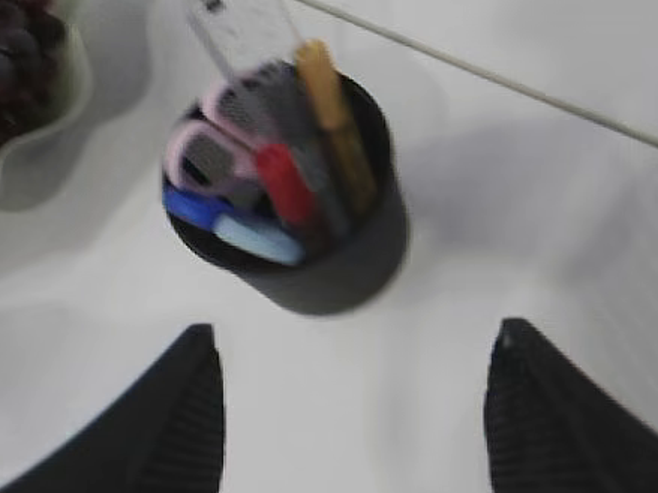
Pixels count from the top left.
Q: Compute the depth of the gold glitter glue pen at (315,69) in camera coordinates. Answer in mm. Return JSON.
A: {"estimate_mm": 242}
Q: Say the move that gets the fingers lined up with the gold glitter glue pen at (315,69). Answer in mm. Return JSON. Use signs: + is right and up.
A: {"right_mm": -9, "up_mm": 9}
